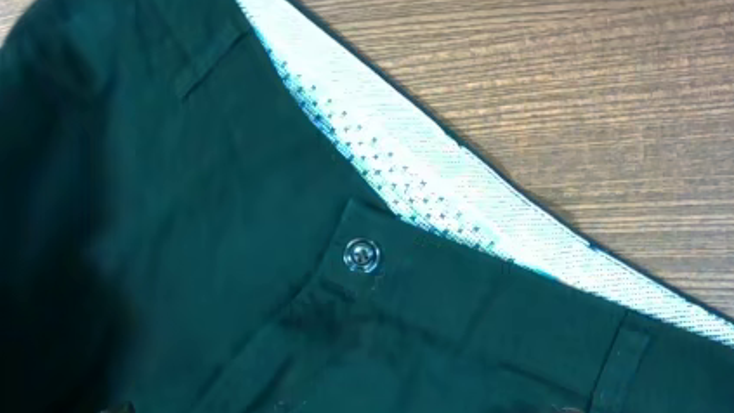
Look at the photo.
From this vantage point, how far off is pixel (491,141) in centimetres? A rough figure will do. 24 centimeters
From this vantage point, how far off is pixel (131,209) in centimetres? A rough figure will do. 28 centimeters
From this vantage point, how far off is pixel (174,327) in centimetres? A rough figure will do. 27 centimeters
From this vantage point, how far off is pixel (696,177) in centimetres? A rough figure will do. 22 centimeters
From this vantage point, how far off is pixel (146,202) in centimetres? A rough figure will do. 28 centimeters
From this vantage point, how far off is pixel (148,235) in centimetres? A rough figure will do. 28 centimeters
